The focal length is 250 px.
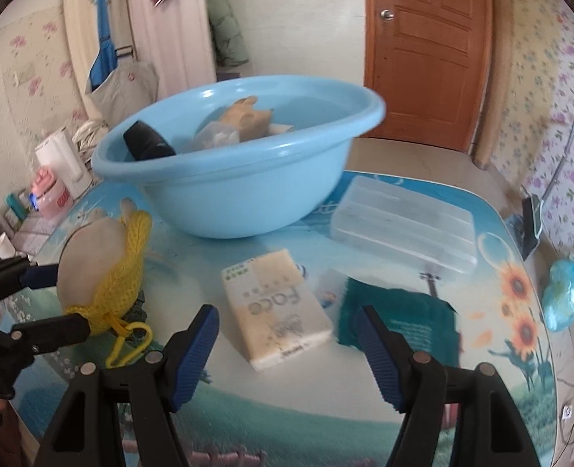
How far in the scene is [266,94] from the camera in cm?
27.5

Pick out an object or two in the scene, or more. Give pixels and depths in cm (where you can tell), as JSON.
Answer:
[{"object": "tissue pack", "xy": [275, 305], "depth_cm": 12.6}, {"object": "basin", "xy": [231, 198], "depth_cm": 14.3}, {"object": "clear plastic box", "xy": [406, 229]}, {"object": "blue bag", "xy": [565, 297]}, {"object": "green packet", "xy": [406, 313], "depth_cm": 13.0}, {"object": "white kettle", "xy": [59, 166]}]

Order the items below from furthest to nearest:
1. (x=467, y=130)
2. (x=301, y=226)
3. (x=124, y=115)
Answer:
(x=467, y=130)
(x=124, y=115)
(x=301, y=226)

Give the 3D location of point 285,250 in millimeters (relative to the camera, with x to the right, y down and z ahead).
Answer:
(-1, 11, 152)

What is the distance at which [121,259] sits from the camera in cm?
11.6

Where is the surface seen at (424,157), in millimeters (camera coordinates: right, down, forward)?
(894, -504, 1358)

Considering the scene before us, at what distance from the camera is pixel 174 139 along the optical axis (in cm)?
25.3

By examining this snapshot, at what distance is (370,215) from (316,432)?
0.458ft

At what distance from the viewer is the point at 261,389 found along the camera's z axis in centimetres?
11.2

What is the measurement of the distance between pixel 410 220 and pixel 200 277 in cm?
15.7

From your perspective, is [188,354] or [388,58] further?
[388,58]

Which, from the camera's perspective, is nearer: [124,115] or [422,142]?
[124,115]

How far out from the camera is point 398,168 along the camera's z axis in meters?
1.256

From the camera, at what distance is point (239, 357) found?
0.416 feet

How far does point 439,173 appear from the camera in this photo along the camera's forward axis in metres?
1.229

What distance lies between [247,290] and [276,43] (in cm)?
153.6

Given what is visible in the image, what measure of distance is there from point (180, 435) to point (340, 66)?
1.631 metres

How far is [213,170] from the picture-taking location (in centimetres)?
10.1
